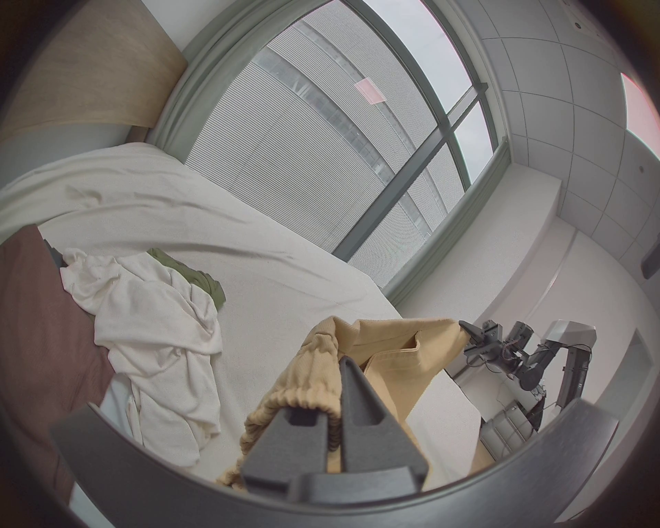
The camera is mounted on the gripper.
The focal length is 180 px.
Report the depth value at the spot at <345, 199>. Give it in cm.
~136.3 cm
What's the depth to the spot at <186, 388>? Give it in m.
~0.136 m
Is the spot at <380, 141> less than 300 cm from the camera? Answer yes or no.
Yes
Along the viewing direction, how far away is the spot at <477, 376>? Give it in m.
~1.605 m
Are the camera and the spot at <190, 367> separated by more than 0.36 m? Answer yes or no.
No
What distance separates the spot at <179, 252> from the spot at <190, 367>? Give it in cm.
~27.7 cm
